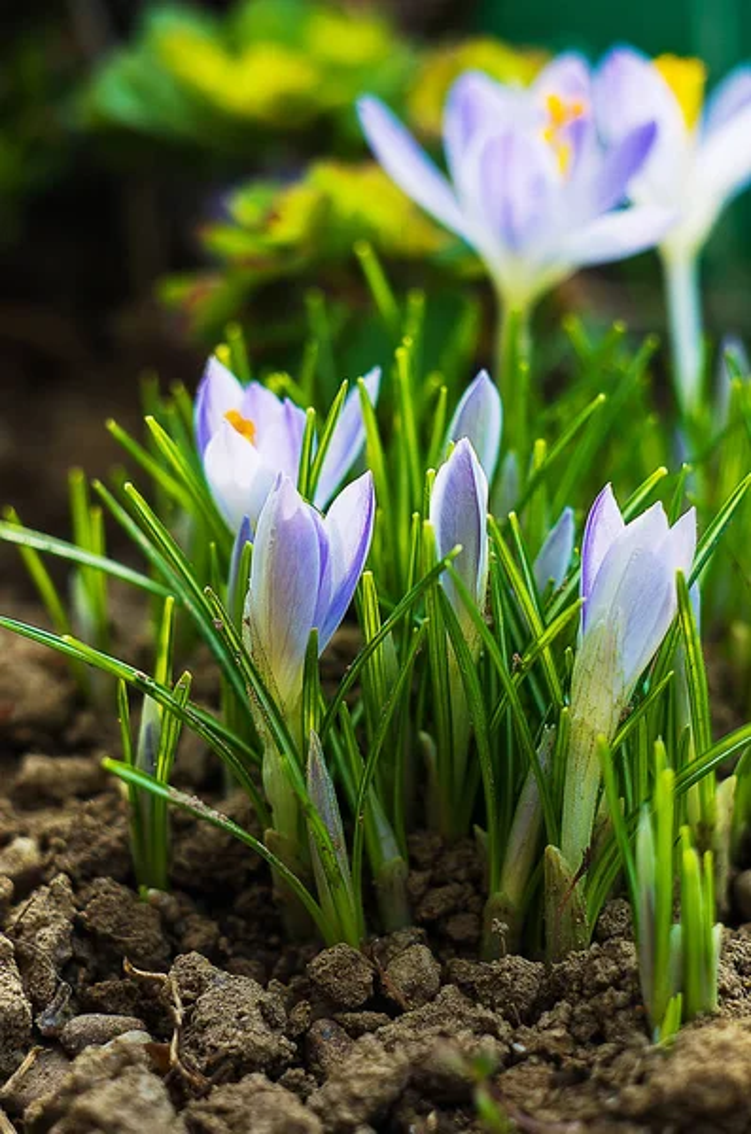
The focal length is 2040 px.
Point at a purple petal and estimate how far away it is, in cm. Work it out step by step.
Location: (282, 588)
Edge pixels: (282, 702), (288, 479)
Apparent size = sqrt((288 - 282)^2 + (702 - 479)^2) = 223 px
Physical size ≈ 3.8 cm
Distance from the camera = focal length * physical size / apparent size = 2040 * 3.8 / 223 = 34.8 cm
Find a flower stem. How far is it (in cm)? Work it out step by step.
Location: (515, 378)
Edge pixels: (511, 309), (523, 477)
Apparent size = sqrt((523 - 511)^2 + (477 - 309)^2) = 168 px
Physical size ≈ 3.6 cm
Distance from the camera = focal length * physical size / apparent size = 2040 * 3.6 / 168 = 43.7 cm
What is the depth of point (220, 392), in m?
0.39
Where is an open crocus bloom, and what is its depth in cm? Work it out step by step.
Location: (526, 176)
Edge pixels: (360, 112), (663, 233)
Apparent size = sqrt((663 - 360)^2 + (233 - 112)^2) = 326 px
Physical size ≈ 7.2 cm
Distance from the camera = focal length * physical size / apparent size = 2040 * 7.2 / 326 = 45.1 cm
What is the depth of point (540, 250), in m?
0.45
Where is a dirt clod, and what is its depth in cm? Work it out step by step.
Location: (229, 1023)
Edge pixels: (174, 964), (277, 1072)
Apparent size = sqrt((277 - 174)^2 + (1072 - 964)^2) = 149 px
Physical size ≈ 2.5 cm
Distance from the camera = focal length * physical size / apparent size = 2040 * 2.5 / 149 = 34.2 cm
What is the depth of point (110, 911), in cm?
37.1
